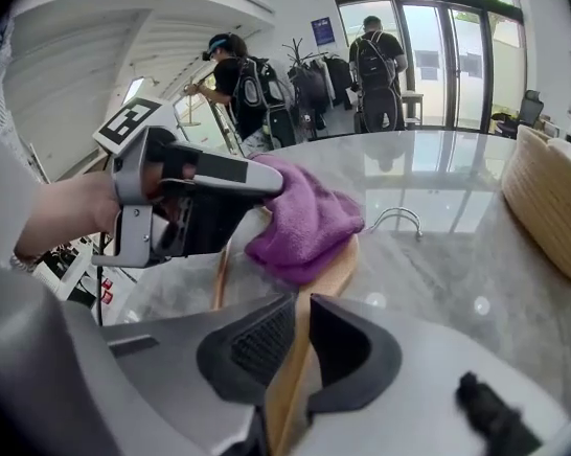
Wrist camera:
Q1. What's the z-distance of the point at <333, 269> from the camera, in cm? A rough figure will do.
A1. 12

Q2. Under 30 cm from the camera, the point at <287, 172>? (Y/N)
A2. Y.

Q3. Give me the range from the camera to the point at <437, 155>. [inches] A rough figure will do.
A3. 8

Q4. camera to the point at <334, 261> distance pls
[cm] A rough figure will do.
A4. 13

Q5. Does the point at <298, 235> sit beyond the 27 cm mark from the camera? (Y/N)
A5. N.

